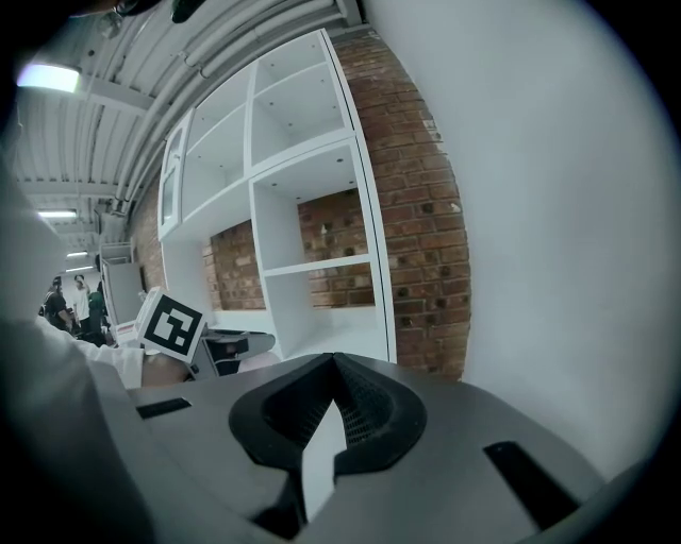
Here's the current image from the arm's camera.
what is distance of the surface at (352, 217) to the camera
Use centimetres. about 59.7 centimetres
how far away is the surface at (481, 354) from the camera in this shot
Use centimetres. about 41.1 centimetres
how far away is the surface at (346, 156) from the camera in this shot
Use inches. about 12.6 inches
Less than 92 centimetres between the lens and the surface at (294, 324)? yep
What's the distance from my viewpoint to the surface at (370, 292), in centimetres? about 61.0 centimetres
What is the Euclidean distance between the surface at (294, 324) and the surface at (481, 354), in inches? about 25.1 inches
